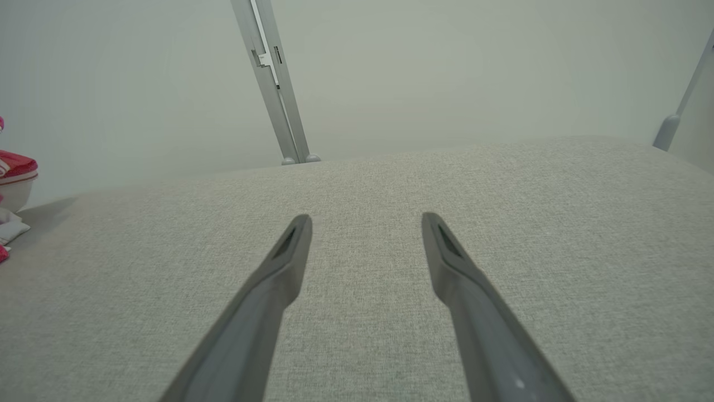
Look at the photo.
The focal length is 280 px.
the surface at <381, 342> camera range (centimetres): 16.6
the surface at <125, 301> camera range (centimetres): 21.9
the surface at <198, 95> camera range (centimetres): 65.1
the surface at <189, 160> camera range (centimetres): 74.7
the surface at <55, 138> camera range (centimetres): 71.1
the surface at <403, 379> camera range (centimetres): 14.9
